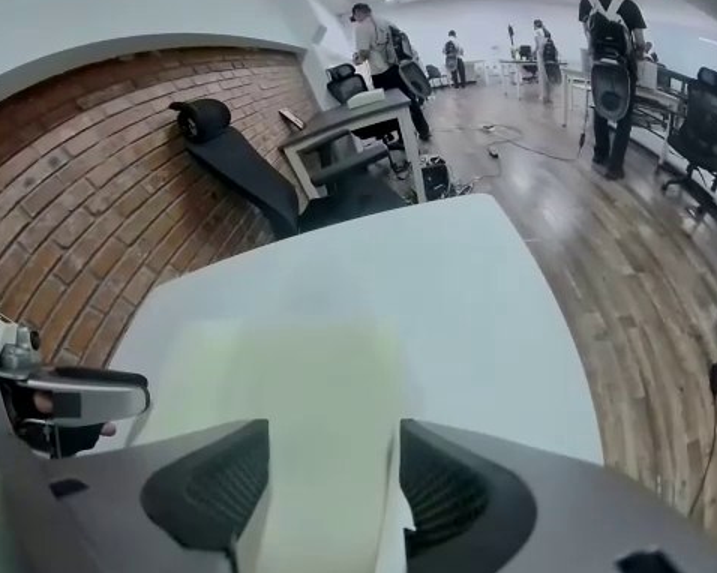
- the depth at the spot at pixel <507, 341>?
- 16.1 cm
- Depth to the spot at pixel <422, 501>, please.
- 7.5 cm
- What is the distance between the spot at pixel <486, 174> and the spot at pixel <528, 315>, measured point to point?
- 208.2 cm
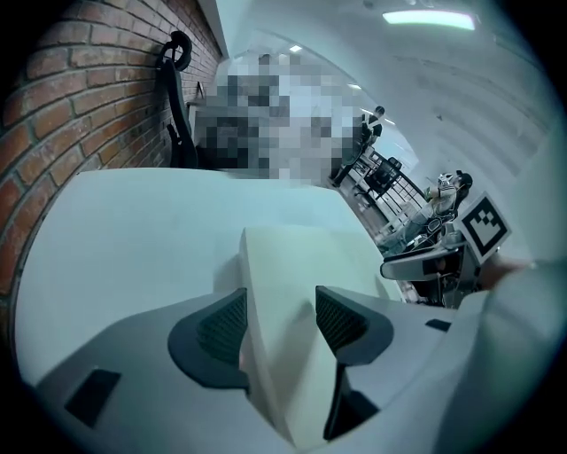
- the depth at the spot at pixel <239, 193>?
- 26.3 cm
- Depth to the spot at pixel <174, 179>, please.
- 21.8 cm
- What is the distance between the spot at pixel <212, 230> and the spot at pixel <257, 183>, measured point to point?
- 16.7 cm
